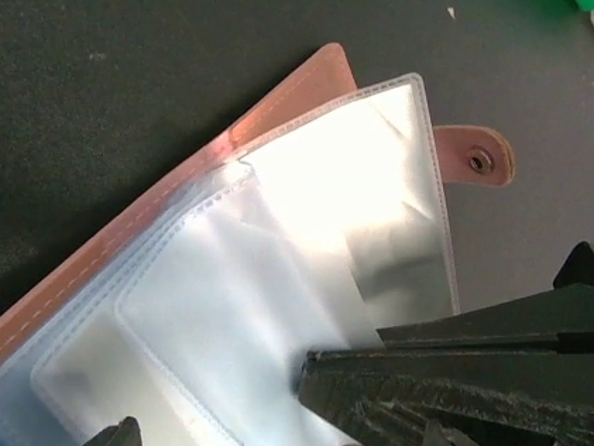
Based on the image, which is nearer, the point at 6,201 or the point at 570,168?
the point at 6,201

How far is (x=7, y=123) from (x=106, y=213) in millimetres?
25

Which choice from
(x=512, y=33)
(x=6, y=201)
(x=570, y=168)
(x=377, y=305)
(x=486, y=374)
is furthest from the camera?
(x=570, y=168)

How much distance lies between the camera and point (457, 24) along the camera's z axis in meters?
0.246

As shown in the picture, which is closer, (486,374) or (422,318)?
(486,374)

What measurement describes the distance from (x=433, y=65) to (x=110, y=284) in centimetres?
17.0

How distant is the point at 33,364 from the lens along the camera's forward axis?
9.5cm

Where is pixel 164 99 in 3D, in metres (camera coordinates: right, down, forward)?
(-0.030, -0.027, 0.124)

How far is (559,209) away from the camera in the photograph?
38.4cm

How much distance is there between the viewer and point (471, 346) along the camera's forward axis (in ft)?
0.448

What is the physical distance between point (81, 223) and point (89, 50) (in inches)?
1.35

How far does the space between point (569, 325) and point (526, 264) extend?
8.20 inches

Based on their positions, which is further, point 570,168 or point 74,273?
point 570,168

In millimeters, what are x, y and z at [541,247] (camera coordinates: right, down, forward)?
(153, 16, 351)

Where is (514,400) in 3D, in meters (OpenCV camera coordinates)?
(0.047, 0.038, 0.118)

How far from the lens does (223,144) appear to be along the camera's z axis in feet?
0.441

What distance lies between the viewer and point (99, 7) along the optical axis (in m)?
0.112

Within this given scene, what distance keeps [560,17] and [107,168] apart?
354mm

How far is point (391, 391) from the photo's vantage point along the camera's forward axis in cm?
12.8

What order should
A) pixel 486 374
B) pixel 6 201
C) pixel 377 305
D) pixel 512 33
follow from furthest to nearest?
pixel 512 33 > pixel 377 305 > pixel 486 374 > pixel 6 201

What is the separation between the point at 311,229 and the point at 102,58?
0.202ft

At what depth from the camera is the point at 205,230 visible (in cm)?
11.9

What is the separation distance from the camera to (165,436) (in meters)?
0.113
